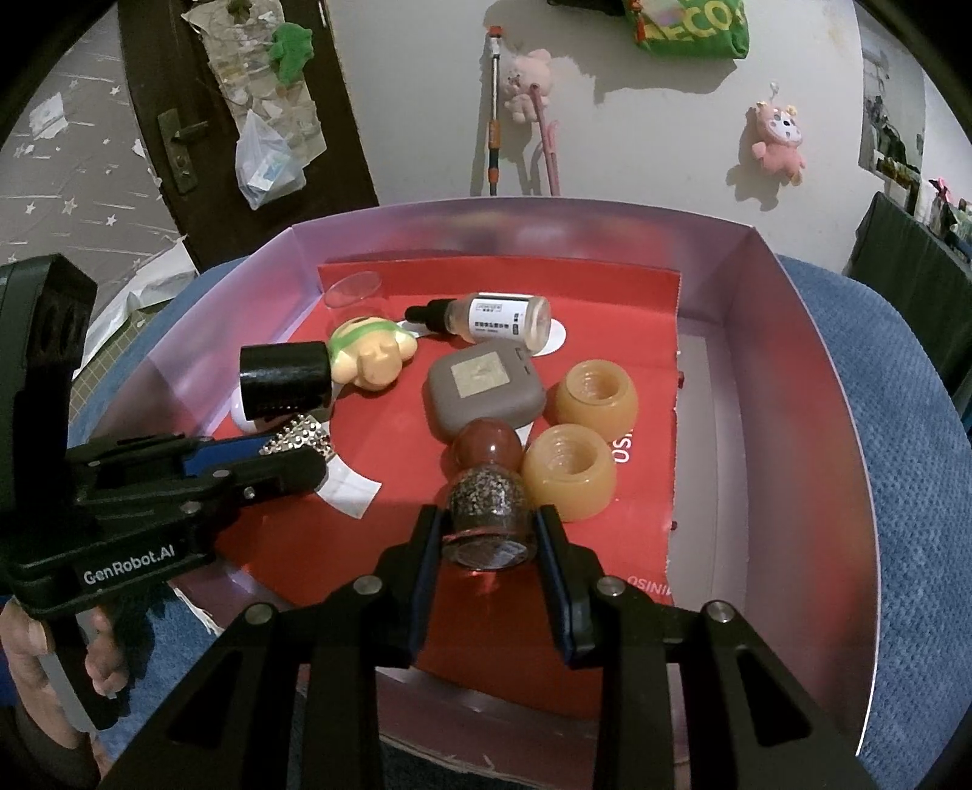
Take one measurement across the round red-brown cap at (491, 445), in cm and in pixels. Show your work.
Real span ≈ 2.7 cm
Opposite edges: (450, 445), (522, 446)
Apparent span = sqrt((522 - 450)^2 + (446 - 445)^2) = 72 px
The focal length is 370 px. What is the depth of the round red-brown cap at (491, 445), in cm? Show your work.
Depth = focal length * real span / apparent span = 370 * 2.7 / 72 = 13.9 cm
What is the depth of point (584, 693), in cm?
9.0
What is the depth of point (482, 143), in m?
1.000
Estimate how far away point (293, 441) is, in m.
0.151
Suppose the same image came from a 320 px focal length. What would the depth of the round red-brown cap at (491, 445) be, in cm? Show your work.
Depth = focal length * real span / apparent span = 320 * 2.7 / 72 = 12.0 cm
